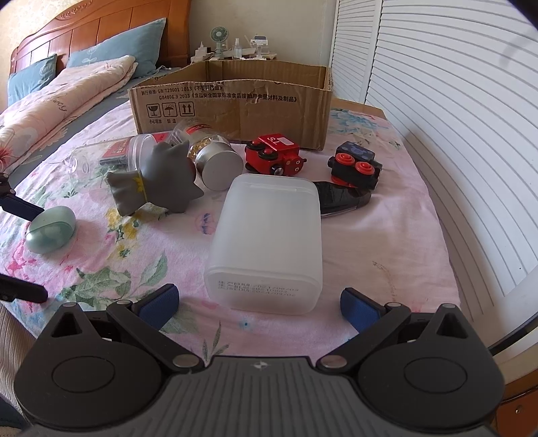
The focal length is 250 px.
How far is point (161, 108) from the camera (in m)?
0.27
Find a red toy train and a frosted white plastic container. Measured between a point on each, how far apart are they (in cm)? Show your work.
Red toy train: at (273, 154), depth ≈ 22.1 cm
Frosted white plastic container: at (264, 261), depth ≈ 12.5 cm
Offset in the image plane ≈ 8.6 cm
Depth offset = 22.1 - 12.5 = 9.6 cm
Total distance = sqrt(offset in the image plane^2 + depth offset^2) = sqrt(8.6^2 + 9.6^2) = 12.9 cm
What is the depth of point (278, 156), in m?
0.23
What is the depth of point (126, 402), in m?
0.04
